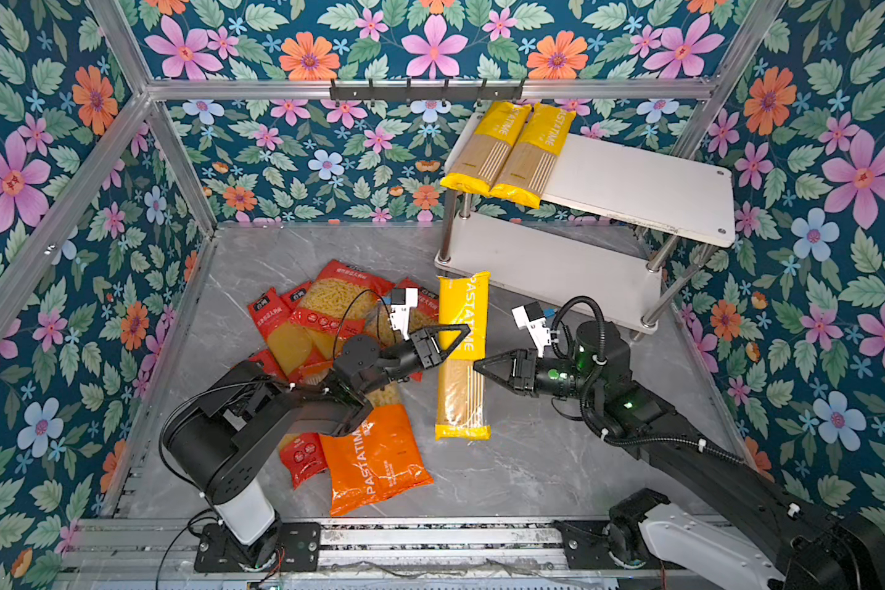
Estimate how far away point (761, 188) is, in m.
0.856
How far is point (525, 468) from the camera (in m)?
0.840
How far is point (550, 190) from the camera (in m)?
0.797
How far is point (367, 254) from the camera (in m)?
1.171
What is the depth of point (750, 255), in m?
0.888
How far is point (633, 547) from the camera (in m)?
0.665
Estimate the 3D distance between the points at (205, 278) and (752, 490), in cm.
111.6
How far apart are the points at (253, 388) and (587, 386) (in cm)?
44.6
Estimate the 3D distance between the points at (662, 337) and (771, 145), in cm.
43.3
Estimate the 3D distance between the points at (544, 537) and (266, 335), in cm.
66.5
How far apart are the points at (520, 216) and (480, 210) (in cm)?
11.8
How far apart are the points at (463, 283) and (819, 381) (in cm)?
61.2
